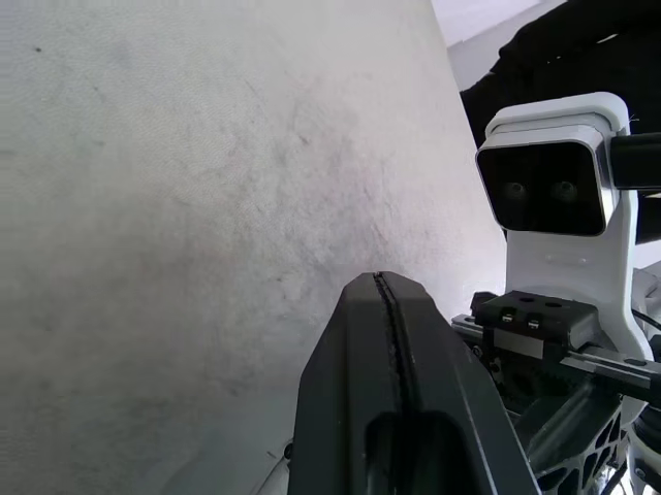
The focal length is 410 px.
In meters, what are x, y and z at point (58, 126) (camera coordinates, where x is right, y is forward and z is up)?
(-0.070, 0.103, 0.032)

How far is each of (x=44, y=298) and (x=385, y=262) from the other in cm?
16.8

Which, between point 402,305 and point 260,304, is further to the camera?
point 260,304

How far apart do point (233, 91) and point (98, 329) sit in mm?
109

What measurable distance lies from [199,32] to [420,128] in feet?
0.752

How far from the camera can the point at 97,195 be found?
10.7 centimetres

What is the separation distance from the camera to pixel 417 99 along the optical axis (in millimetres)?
367

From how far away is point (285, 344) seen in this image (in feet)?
0.497

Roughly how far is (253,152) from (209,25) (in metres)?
0.054

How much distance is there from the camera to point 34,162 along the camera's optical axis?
0.317ft

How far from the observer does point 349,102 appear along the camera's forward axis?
0.251m

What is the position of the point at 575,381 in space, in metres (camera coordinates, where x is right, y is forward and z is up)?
(0.079, 0.131, -0.042)

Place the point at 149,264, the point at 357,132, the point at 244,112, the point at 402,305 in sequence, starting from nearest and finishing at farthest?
the point at 402,305 → the point at 149,264 → the point at 244,112 → the point at 357,132

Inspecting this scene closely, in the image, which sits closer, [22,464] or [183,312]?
[22,464]

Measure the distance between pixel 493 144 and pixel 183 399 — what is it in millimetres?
129

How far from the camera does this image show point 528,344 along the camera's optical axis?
139 mm

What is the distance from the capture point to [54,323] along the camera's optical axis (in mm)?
92

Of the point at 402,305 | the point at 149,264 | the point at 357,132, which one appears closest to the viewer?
the point at 402,305

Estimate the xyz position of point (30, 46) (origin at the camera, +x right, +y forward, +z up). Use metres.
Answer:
(-0.076, 0.102, 0.052)

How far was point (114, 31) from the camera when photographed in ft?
0.409

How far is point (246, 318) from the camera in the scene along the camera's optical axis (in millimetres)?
140

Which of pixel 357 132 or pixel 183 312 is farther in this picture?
pixel 357 132
